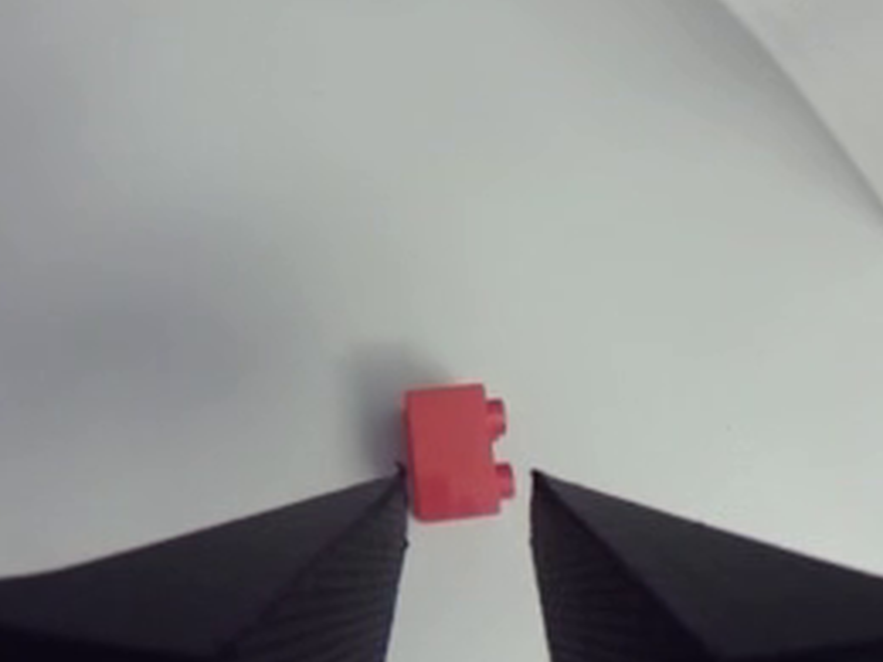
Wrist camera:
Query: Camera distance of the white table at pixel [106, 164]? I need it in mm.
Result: 224 mm
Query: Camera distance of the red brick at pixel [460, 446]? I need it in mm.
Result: 176 mm
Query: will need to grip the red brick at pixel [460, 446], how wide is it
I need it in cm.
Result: 2.3 cm
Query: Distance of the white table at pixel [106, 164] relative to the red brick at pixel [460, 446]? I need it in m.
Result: 0.145 m
